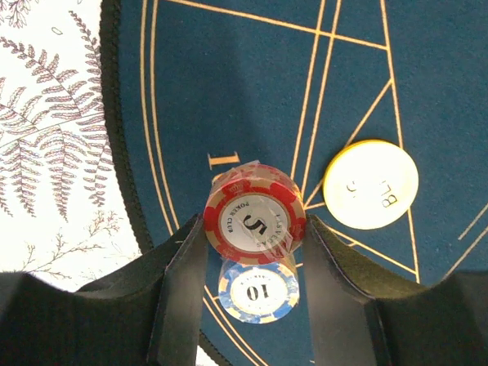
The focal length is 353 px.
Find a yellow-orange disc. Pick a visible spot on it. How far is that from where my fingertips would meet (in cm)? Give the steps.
Where the fingertips would meet: pixel (258, 218), depth ≈ 14.9 cm
Yellow-orange disc: pixel (369, 184), depth ≈ 18.6 cm
Ahead = object depth − fingertip depth = 18.6 − 14.9 = 3.7 cm
Right of the fingertips ≈ 5.8 cm
Down from the fingertips ≈ -1.3 cm
Distance = √(ahead² + right² + down²) = √(3.7² + 5.8² + (-1.3)²) = 7.0 cm
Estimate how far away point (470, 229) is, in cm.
20.4
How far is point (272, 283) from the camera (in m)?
0.173
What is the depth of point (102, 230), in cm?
20.2
